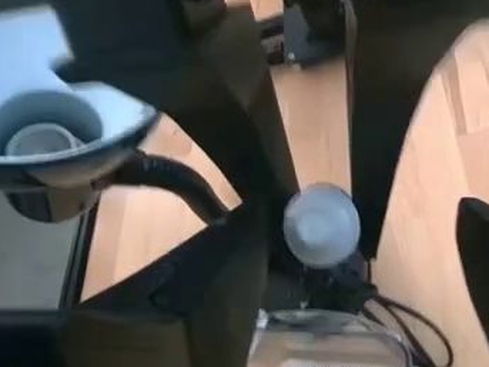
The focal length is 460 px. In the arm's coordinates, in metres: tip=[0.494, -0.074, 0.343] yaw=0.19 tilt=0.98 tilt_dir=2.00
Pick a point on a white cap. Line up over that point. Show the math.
White cap: at (320, 216)
Going straight down, the gripper lands at: (359, 232)
Error right in the image: about -0.005 m
Error up in the image: about -0.001 m
Image right, in the arm's axes = (cos(yaw), sin(yaw)) = (cos(0.19), sin(0.19)) = (0.982, 0.189)
Image up, in the arm's axes = (-sin(yaw), cos(yaw)) = (-0.189, 0.982)
Move = error right * image right + error up * image up = -0.005 * (0.982, 0.189) + (-0.001) * (-0.189, 0.982) = (-0.005, -0.002) m
Goal = tip + move = (0.494, -0.074) + (-0.005, -0.002) = (0.489, -0.076) m
Length of the move = sqrt((-0.005)^2 + (-0.002)^2) = 0.005 m
Already lined up (within 0.02 m)? 0.005 < 0.02, so yes
